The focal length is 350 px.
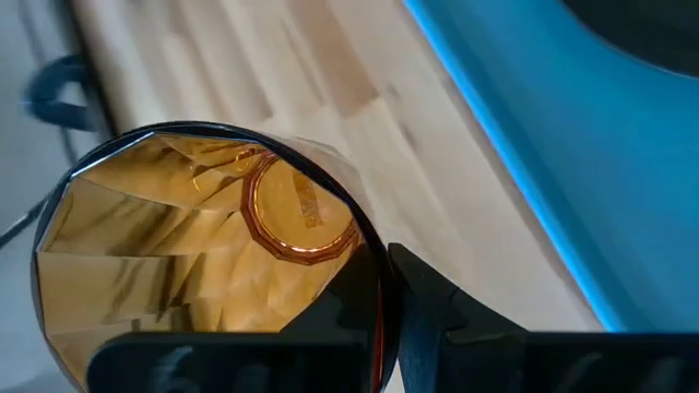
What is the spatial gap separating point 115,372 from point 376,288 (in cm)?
5.0

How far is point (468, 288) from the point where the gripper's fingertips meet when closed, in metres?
0.176

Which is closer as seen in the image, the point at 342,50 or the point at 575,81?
the point at 575,81

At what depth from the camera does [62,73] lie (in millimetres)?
404

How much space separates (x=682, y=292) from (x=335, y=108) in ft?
0.888

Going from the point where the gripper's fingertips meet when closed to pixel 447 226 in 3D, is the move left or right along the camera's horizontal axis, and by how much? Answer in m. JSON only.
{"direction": "right", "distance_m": 0.062}

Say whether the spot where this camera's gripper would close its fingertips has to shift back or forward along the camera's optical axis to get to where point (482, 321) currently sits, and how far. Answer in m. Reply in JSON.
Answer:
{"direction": "back", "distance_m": 0.049}

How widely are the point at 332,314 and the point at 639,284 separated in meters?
0.244

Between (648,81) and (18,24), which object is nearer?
(648,81)

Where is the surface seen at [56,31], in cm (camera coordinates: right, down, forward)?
(-37.2, -21.2, 44.0)

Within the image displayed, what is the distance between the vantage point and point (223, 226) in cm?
14.7

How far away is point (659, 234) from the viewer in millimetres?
218

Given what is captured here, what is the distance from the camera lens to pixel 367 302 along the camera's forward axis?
69mm

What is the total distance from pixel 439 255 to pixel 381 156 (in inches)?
3.59

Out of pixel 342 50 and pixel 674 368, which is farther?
pixel 342 50

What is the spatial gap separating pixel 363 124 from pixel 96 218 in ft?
0.694

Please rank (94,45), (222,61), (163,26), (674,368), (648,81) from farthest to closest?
(94,45) → (163,26) → (222,61) → (648,81) → (674,368)

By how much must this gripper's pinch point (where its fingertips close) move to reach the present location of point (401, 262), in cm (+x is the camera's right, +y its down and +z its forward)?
(0.3, -0.3, -1.8)

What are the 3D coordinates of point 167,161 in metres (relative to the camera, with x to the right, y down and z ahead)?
(-0.068, -0.014, 0.130)

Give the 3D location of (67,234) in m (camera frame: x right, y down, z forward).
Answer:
(-0.097, 0.012, 0.119)

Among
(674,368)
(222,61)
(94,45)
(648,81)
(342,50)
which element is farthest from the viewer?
(94,45)

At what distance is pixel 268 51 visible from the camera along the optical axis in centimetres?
33.6

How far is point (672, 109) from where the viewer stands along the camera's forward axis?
217mm

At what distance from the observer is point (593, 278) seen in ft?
0.707

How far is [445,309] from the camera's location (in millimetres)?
66

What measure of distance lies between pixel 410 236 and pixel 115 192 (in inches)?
8.03

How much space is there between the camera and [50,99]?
1.364ft
